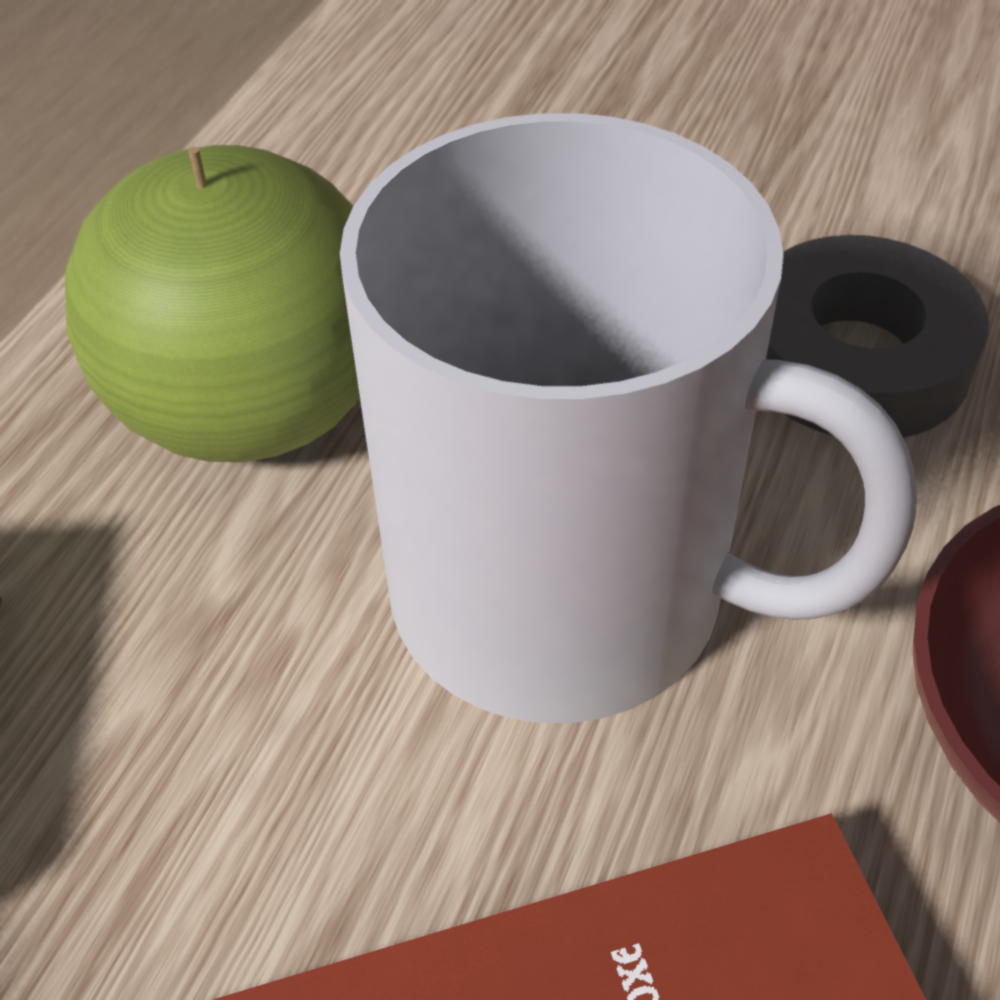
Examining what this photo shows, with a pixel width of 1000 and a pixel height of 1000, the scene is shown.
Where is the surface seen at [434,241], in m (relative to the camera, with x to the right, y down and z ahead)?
(-0.014, -0.057, 0.289)

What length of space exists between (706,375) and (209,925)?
157 mm

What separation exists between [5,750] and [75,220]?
1.39 m

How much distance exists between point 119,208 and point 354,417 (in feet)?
0.29

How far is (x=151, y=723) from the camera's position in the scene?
31.2 centimetres

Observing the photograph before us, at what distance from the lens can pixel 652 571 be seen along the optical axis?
0.27m

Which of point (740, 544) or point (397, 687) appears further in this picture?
point (740, 544)

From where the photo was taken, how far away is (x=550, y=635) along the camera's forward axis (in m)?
0.28

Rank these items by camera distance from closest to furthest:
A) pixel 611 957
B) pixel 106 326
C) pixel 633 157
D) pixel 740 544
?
pixel 611 957
pixel 633 157
pixel 106 326
pixel 740 544

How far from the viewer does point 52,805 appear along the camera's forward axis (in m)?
0.30

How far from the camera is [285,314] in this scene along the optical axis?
313 mm

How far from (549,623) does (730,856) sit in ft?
0.20

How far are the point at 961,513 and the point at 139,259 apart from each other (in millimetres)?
219

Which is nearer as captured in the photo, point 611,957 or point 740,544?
point 611,957

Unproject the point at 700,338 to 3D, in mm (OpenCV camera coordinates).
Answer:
(46, -37, 301)

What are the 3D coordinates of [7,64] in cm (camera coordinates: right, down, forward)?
(-67.7, -59.9, 180.5)

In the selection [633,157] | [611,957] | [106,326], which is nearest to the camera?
[611,957]

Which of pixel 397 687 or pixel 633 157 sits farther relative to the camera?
pixel 397 687

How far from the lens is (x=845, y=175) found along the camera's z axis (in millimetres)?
442

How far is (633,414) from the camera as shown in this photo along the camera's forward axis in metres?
0.23

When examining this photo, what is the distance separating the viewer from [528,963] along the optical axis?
25.7cm

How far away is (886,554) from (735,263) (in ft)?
0.22

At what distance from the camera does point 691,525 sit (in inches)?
10.52
